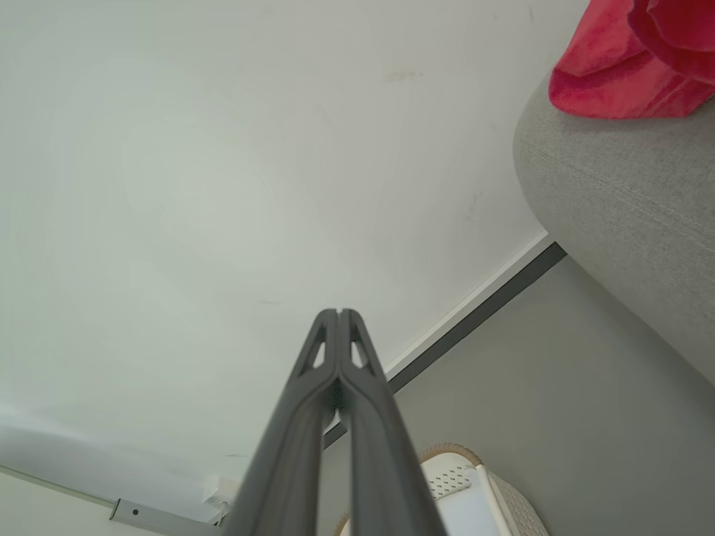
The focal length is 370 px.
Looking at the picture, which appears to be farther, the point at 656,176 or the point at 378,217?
the point at 378,217

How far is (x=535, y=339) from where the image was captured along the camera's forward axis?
0.628 m

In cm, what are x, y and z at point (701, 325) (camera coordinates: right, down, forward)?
(20.7, 3.5, 21.8)

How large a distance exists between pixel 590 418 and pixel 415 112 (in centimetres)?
48.7

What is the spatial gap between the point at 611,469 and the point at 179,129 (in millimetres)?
726

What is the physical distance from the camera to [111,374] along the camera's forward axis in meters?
0.737

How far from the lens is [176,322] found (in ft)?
2.245

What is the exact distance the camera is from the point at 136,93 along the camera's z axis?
491mm

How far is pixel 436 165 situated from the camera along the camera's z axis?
57.2 cm

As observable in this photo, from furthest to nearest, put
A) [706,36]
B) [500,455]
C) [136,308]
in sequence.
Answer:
1. [136,308]
2. [500,455]
3. [706,36]

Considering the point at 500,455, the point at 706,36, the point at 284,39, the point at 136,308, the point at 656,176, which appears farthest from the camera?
the point at 136,308

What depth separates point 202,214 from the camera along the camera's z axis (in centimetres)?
58.3

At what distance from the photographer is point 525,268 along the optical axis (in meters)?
0.664

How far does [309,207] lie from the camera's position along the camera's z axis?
1.934 ft

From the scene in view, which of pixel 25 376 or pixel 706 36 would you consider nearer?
pixel 706 36

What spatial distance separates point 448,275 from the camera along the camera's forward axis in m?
0.675

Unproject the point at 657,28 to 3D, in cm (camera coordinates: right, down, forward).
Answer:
(13.6, -10.8, 17.0)

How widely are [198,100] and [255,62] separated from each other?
0.306ft

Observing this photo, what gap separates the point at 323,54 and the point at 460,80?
187 mm

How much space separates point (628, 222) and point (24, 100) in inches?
27.87

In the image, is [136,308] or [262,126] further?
[136,308]

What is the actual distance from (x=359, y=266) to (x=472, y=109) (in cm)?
29.6

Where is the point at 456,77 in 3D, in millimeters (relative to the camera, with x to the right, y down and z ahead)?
(133, -258, 515)
